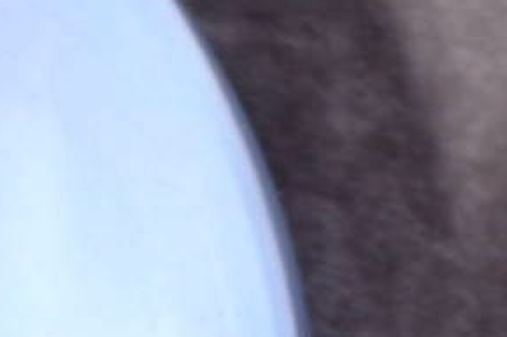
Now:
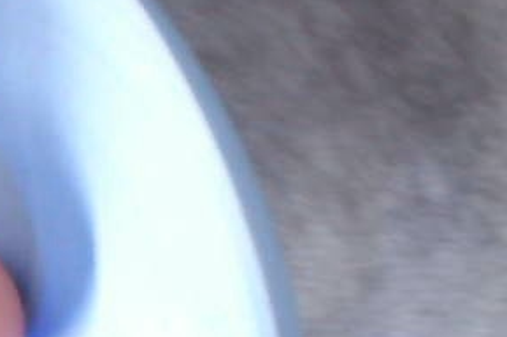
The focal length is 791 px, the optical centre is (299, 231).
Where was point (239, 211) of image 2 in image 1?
moved
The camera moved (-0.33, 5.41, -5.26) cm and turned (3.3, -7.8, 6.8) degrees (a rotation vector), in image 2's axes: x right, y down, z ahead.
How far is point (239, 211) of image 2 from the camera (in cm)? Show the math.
Match in image 1: it moved, so can't triangulate
Estimated depth ≈ 9.2 cm
